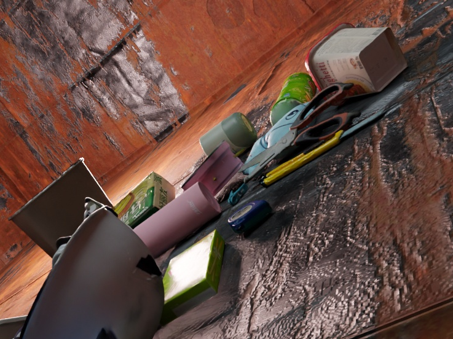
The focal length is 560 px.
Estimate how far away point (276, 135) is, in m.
0.947
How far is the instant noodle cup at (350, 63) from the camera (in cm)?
93.6
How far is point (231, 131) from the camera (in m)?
1.218
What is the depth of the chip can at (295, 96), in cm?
110.5
